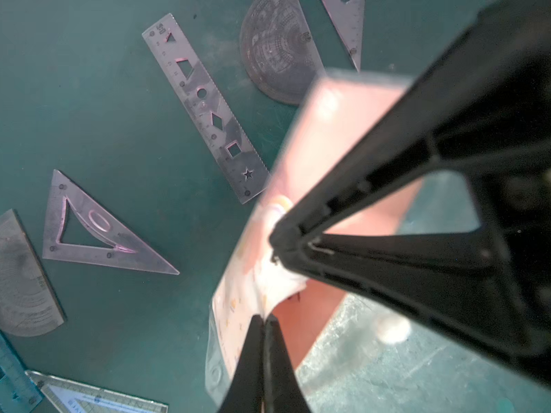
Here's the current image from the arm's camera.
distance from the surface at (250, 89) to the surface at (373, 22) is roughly 106 mm
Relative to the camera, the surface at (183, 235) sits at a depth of 174 mm.
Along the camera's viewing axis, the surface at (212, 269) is 172 mm out.
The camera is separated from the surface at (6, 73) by 184 mm.
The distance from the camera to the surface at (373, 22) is 178 mm.
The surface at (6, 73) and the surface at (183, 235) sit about 206 mm from each other.
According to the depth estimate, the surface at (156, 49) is 182 mm from the camera.
